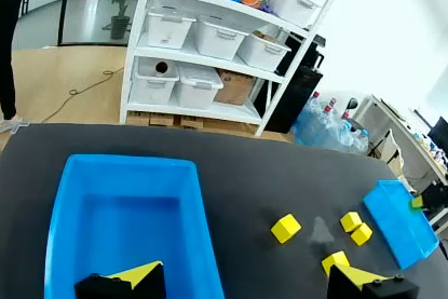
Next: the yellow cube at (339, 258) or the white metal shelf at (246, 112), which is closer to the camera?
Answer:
the yellow cube
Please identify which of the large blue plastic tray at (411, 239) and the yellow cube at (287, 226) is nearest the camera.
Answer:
the yellow cube
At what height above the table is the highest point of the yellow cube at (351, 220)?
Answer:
roughly 29 mm
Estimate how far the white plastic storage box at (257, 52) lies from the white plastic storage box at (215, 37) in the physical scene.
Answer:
roughly 308 mm
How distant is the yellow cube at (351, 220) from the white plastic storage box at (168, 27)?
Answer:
roughly 1344 mm
